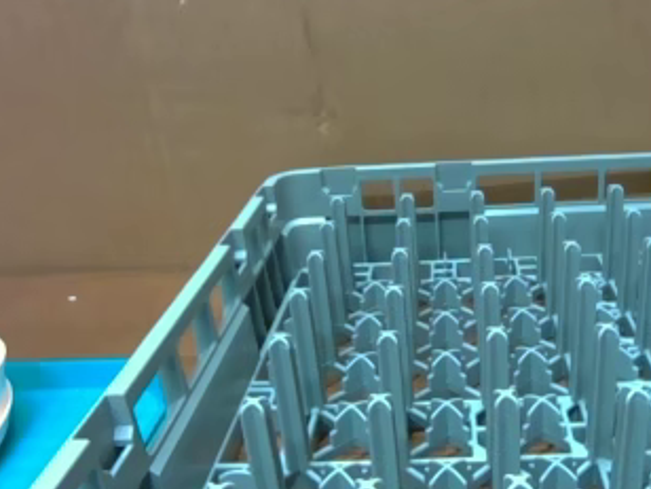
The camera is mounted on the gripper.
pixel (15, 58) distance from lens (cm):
63.8
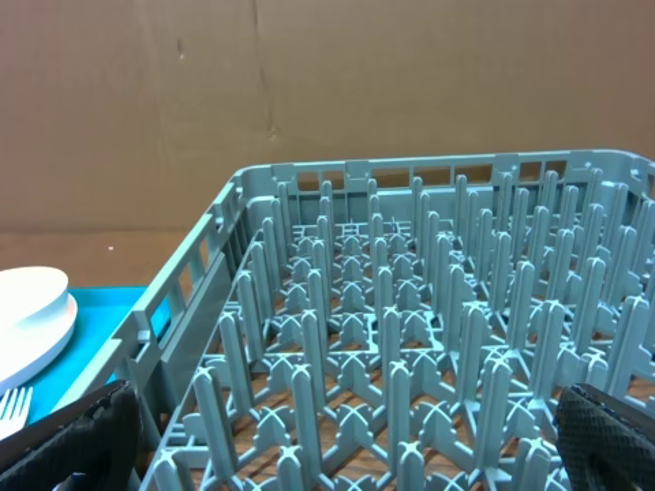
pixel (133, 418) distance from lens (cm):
9.5
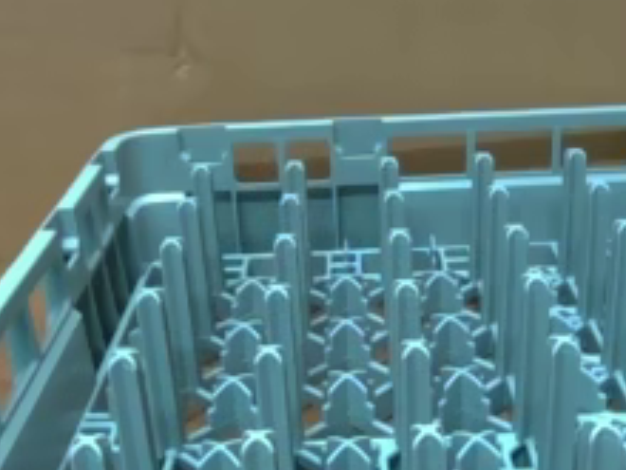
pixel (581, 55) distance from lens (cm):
56.8
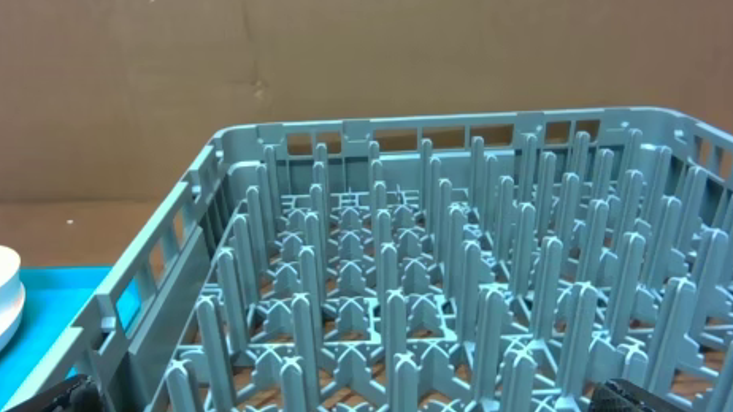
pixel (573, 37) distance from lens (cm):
55.2
